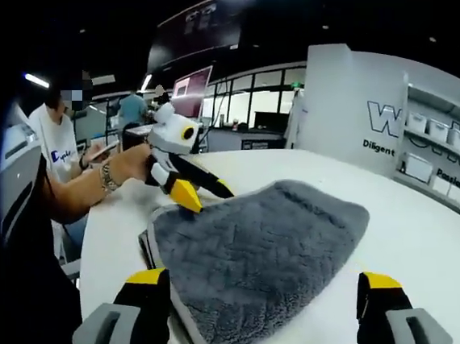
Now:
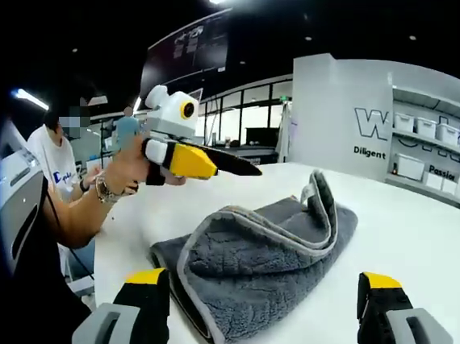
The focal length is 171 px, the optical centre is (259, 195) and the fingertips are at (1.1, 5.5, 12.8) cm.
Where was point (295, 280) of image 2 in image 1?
[298, 280]
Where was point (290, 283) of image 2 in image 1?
[291, 283]
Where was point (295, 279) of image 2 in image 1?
[298, 278]
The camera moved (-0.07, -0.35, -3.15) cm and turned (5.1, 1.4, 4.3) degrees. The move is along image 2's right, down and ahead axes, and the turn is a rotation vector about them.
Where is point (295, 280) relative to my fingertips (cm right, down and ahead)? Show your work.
In image 1: (298, 280)
Lens distortion: significant, but it mostly cancels in the depth
Corrected for the turn = (298, 280) rotated by (-5.1, -1.4, -4.3) degrees = (303, 296)
Disparity in y = 296 − 280 = 16 px
Pixels from centre = 296 − 195 = 101 px
Depth = (focal length × move down − pixels from centre × move ahead) ÷ disparity = (171 × (-0.35) − 101 × (-3.15)) ÷ 16 = (-59.85 − (-318.15)) ÷ 16 = 258.3 ÷ 16 = 16.1 cm
Right of the camera ≈ 3.8 cm
Down from the camera ≈ 9.0 cm
Offset = (right, down, depth) − fingertips = (3.8, 9.0, 16.1) − (1.1, 5.5, 12.8) = (2.7, 3.5, 3.3) cm
Between the fingers? no
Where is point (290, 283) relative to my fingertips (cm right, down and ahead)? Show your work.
In image 1: (291, 283)
Lens distortion: significant, but it mostly cancels in the depth
Corrected for the turn = (291, 283) rotated by (-5.1, -1.4, -4.3) degrees = (296, 300)
Disparity in y = 300 − 283 = 17 px
Pixels from centre = 300 − 195 = 105 px
Depth = (focal length × move down − pixels from centre × move ahead) ÷ disparity = (171 × (-0.35) − 105 × (-3.15)) ÷ 17 = (-59.85 − (-330.75)) ÷ 17 = 270.9 ÷ 17 = 15.9 cm
Right of the camera ≈ 3.2 cm
Down from the camera ≈ 9.3 cm
Offset = (right, down, depth) − fingertips = (3.2, 9.3, 15.9) − (1.1, 5.5, 12.8) = (2.1, 3.8, 3.1) cm
Between the fingers? no
